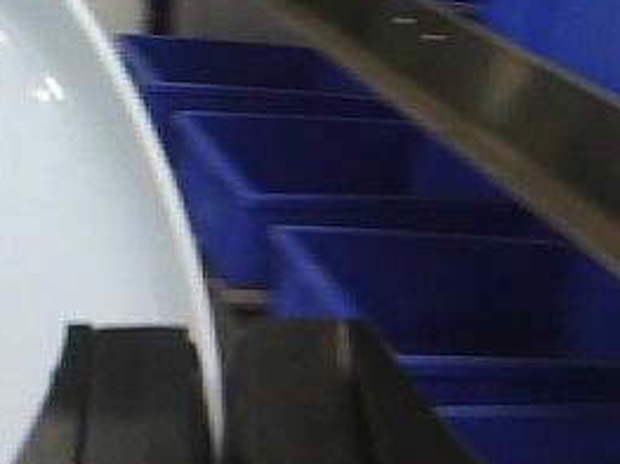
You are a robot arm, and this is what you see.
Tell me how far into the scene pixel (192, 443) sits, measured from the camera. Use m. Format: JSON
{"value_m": 0.094}

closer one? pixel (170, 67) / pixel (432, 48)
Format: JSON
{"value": "pixel (432, 48)"}

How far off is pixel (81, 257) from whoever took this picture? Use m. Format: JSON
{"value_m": 0.155}

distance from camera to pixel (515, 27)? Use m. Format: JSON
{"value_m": 1.008}

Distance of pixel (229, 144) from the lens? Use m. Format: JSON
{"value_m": 1.887}

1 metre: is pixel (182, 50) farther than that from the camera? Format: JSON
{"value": true}

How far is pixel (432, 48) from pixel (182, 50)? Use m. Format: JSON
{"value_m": 1.188}

